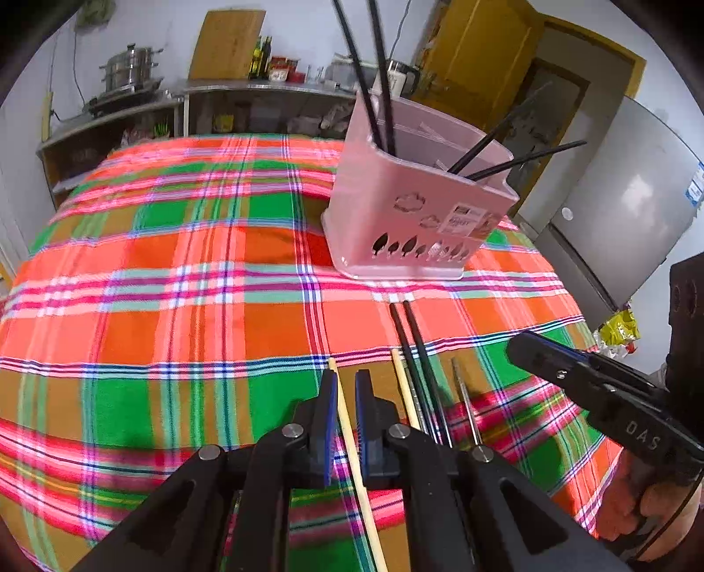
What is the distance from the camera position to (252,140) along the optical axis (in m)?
0.391

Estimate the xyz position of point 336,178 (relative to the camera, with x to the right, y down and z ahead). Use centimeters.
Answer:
(-1.1, -12.0, 23.3)

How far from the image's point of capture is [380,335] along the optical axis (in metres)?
0.198

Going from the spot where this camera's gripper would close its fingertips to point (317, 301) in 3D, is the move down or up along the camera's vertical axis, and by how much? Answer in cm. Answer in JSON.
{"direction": "up", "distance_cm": 3.9}

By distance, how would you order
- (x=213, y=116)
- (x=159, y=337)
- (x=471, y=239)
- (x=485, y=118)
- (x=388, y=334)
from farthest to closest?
(x=485, y=118), (x=213, y=116), (x=471, y=239), (x=388, y=334), (x=159, y=337)

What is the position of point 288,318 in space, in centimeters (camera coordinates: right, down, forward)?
(-4.2, 0.7, 18.5)

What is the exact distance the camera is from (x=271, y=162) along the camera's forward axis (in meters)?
0.309

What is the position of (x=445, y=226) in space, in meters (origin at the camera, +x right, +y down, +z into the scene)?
(0.080, -0.067, 0.207)

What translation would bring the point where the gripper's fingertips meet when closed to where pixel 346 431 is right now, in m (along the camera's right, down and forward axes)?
(-0.002, 0.039, 0.018)

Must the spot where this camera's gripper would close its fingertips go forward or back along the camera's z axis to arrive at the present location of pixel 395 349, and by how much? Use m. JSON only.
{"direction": "forward", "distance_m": 0.061}

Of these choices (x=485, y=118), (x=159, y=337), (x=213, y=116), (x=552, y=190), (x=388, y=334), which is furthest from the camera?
(x=552, y=190)

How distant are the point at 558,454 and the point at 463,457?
0.682 feet

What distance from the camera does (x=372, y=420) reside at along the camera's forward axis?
0.276ft

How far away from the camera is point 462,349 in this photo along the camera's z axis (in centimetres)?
21.1

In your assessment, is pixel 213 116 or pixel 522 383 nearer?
pixel 522 383

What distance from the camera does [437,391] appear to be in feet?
0.590

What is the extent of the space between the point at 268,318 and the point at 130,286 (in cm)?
11.8

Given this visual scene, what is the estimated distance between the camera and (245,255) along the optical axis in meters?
0.205

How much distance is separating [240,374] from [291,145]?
40.8 cm

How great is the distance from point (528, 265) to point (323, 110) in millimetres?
1448

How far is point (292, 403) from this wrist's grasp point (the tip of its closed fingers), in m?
0.045

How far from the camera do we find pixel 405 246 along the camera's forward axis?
22.2 cm

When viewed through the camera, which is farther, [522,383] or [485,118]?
[485,118]

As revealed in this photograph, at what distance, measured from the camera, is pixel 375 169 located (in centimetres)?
15.9

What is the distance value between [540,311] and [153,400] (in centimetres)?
39.1

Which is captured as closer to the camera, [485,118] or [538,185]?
[485,118]

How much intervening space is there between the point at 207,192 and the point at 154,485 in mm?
266
